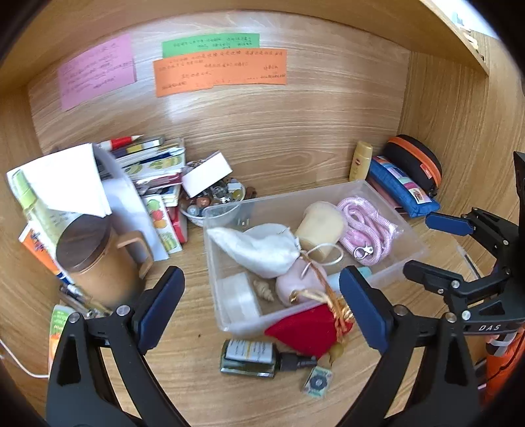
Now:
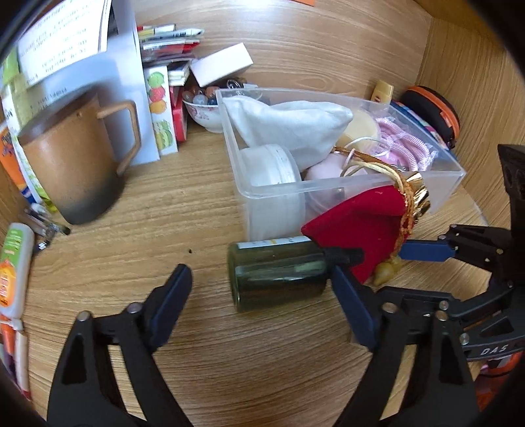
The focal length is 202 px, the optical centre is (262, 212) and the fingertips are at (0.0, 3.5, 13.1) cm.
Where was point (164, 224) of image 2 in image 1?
[180, 316]
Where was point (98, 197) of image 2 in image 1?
[129, 298]
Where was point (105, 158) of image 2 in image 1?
[129, 271]
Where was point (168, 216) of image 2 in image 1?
[182, 310]
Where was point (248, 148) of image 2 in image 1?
[224, 279]
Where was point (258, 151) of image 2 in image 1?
[232, 281]
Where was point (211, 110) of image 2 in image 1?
[203, 220]
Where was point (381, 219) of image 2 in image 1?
[318, 323]
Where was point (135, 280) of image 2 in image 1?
[164, 354]
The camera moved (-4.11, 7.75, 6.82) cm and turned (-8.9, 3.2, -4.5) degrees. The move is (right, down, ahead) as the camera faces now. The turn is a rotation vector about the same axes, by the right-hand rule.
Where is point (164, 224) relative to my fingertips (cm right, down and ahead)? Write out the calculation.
Same point in image 1: (180, 316)
Lens distortion: too large to triangulate
Depth ≈ 15.7 cm
Right of the camera ≈ -8.2 cm
Down from the camera ≈ 1.0 cm
From the fingertips = (right, down, depth) - fingertips = (-8.2, 1.0, 15.7) - (0.0, 3.5, 13.1) = (-8.2, -2.5, 2.6) cm
Is that point where the fingertips would close? no
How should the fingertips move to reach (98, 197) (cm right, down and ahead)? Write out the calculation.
Same point in image 1: (129, 298)
Lens distortion: too large to triangulate
Depth ≈ 13.9 cm
Right of the camera ≈ -15.0 cm
Down from the camera ≈ -1.4 cm
From the fingertips = (right, down, depth) - fingertips = (-15.0, -1.4, 13.9) - (0.0, 3.5, 13.1) = (-15.0, -4.9, 0.8) cm
Is that point where the fingertips would close? no
